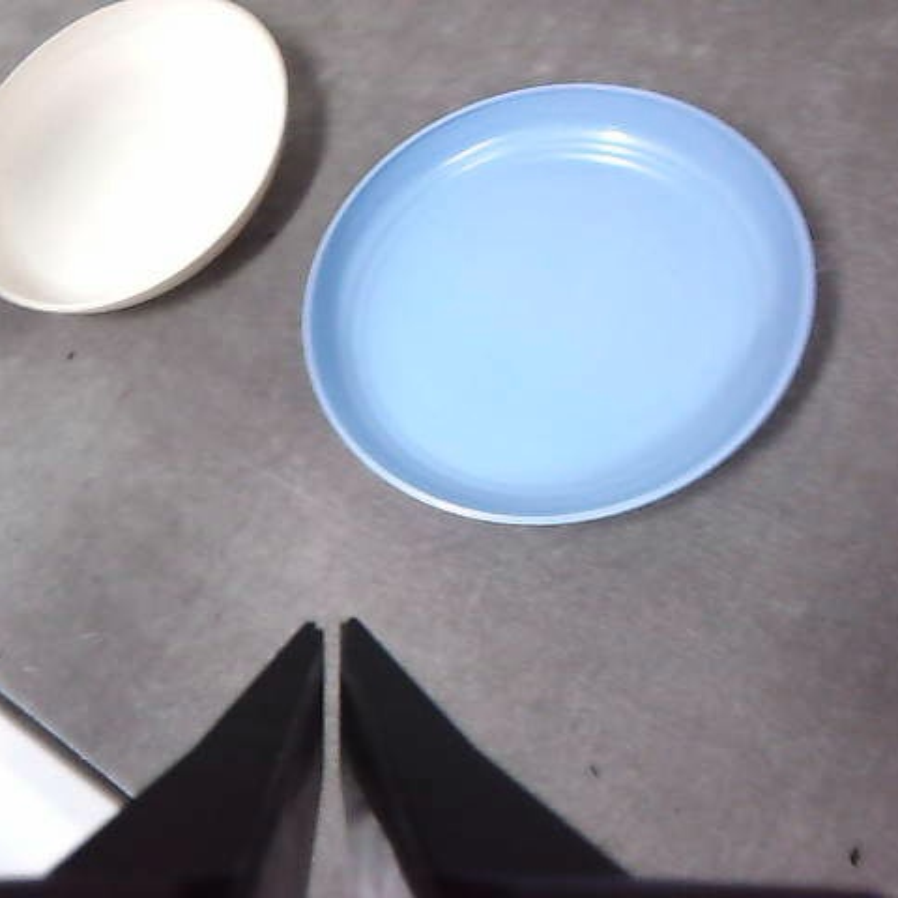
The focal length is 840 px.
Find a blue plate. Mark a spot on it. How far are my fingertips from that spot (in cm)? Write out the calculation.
Where the fingertips would meet: pixel (334, 648), depth ≈ 12.3 cm
Blue plate: pixel (560, 302), depth ≈ 36.3 cm
Forward = object depth − fingertip depth = 36.3 − 12.3 = 24.0 cm
Right of the fingertips ≈ 9.9 cm
Down from the fingertips ≈ -9.2 cm
Straight-line distance = √(forward² + right² + down²) = √(24.0² + 9.9² + (-9.2)²) = 27.5 cm
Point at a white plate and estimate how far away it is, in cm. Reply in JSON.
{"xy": [122, 154], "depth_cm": 47.2}
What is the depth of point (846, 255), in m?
0.333
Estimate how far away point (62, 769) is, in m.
0.364
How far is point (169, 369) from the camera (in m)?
0.419
